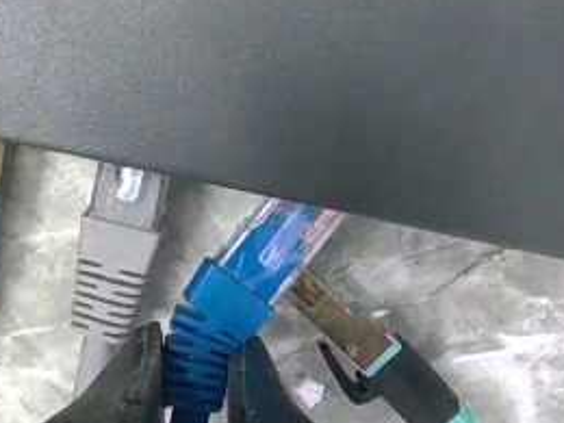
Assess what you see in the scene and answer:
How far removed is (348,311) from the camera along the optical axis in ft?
0.49

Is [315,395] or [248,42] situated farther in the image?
[315,395]

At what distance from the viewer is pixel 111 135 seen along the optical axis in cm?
12.5

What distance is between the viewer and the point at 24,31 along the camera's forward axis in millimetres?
121

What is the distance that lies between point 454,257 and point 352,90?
0.05 metres

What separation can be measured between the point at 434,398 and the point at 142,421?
0.06 m

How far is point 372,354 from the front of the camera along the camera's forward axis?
148mm

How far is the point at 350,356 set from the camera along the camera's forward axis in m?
0.15

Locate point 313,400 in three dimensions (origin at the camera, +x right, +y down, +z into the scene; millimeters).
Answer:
(6, 36, 164)

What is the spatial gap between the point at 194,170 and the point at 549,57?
0.05 meters

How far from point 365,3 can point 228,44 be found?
0.02m

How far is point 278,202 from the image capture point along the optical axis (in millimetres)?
134

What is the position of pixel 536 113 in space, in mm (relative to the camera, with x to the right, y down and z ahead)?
(36, -14, 123)

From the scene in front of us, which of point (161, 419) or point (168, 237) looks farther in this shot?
point (168, 237)

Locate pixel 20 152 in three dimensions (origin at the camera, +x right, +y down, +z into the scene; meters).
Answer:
(-0.047, -0.011, 0.152)

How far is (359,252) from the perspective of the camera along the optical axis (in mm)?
156

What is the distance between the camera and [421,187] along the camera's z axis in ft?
0.41

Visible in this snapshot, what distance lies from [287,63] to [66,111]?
0.108 ft

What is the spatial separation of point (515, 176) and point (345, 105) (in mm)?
27

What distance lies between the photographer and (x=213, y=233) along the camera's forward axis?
155mm

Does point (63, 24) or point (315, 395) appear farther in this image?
point (315, 395)
